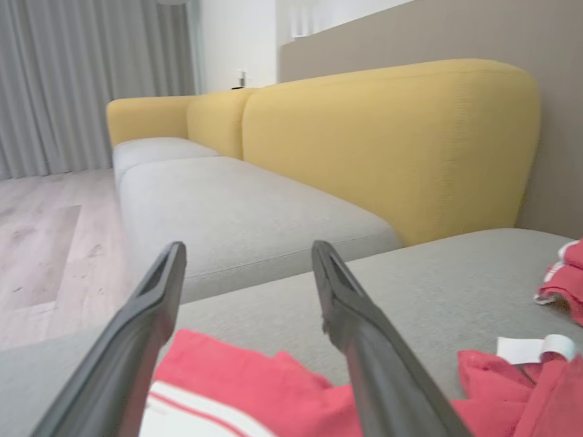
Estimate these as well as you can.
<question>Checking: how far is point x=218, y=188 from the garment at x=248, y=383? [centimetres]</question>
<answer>The distance is about 75.3 centimetres.</answer>
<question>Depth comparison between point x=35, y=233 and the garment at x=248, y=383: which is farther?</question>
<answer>Point x=35, y=233 is further.</answer>
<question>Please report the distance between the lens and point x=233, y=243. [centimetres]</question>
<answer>Approximately 58.8 centimetres.</answer>
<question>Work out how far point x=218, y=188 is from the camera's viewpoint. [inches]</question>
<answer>Somewhere near 35.5 inches.</answer>
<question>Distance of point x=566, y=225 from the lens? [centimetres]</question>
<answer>It's about 79.1 centimetres away.</answer>
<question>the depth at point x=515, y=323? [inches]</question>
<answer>Depth: 13.4 inches.</answer>
